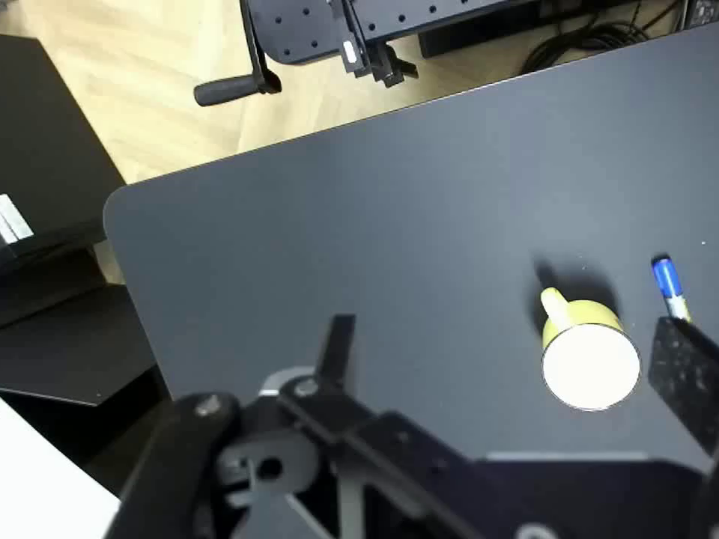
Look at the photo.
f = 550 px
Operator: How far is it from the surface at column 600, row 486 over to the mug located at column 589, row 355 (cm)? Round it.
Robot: 47 centimeters
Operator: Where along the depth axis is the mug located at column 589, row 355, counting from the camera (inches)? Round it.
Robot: Close to 20 inches.
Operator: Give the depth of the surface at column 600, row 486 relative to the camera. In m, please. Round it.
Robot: Around 0.09 meters.
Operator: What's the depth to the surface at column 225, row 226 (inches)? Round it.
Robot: 27 inches or so.
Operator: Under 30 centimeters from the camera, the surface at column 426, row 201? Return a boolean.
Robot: False
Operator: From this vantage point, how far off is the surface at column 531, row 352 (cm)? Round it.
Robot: Estimated at 63 centimeters.
